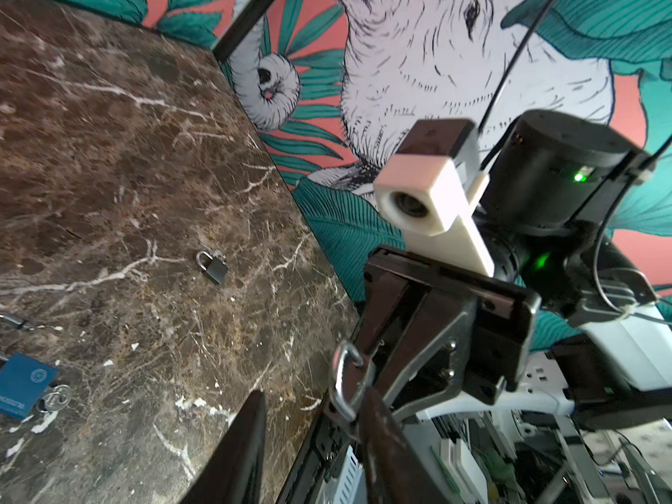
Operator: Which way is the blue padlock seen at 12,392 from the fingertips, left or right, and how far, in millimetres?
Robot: Roughly 231 mm left.
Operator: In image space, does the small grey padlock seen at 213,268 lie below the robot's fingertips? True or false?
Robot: False.
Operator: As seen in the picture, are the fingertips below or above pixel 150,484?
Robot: In the picture, the fingertips are above pixel 150,484.
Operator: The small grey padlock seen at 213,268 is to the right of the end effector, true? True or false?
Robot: False.
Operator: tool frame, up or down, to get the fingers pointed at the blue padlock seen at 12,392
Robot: To aim directly at the blue padlock seen at 12,392, the end effector must shift, in its own frame, down.
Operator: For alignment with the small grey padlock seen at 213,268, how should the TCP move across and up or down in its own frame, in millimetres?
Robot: The gripper should go 137 mm left and 140 mm down.
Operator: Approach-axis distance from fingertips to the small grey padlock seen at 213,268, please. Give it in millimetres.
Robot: I'd say 304 mm.
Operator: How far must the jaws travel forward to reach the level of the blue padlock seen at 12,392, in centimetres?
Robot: Close to 9.2 cm.
